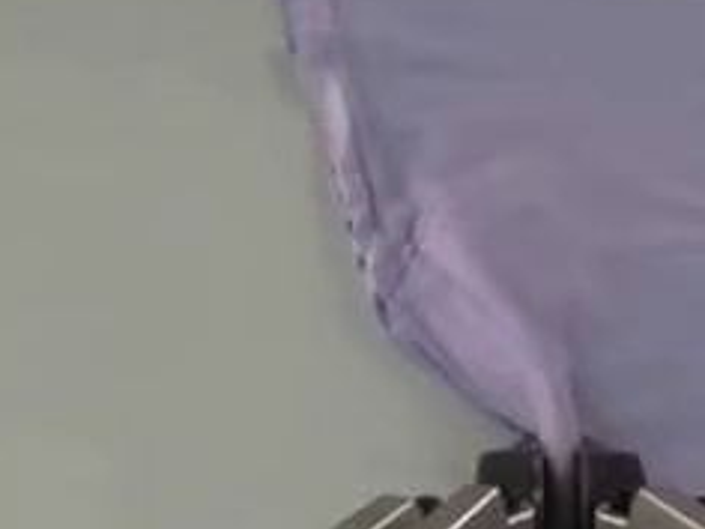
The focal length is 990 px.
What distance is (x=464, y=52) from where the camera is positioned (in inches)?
17.06

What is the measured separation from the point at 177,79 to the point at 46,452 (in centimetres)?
20.0

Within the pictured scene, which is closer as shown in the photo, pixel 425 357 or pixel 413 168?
pixel 425 357

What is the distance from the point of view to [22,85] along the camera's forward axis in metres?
0.389

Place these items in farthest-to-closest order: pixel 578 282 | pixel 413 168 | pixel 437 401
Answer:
pixel 413 168, pixel 578 282, pixel 437 401

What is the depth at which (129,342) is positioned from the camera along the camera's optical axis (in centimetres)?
27.0

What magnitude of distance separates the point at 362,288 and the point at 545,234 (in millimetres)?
63

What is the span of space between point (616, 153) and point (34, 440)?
0.742ft

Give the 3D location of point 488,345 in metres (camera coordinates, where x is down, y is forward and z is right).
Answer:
(0.021, 0.259, 0.036)

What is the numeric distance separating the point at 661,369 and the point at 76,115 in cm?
22.9

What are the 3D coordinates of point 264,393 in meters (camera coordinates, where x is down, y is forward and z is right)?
(0.032, 0.255, -0.021)

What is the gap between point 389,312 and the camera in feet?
0.917

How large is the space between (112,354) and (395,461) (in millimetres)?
81

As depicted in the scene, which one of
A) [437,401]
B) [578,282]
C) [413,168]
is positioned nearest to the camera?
[437,401]

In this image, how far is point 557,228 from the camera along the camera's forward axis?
31.5 centimetres

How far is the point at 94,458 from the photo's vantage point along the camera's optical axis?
23.6 centimetres

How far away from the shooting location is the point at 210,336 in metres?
0.273

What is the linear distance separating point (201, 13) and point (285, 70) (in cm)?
7.0

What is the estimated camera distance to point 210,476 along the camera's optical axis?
233 mm

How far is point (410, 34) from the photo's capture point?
445mm

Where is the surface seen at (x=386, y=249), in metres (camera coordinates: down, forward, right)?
(-0.005, 0.301, 0.011)
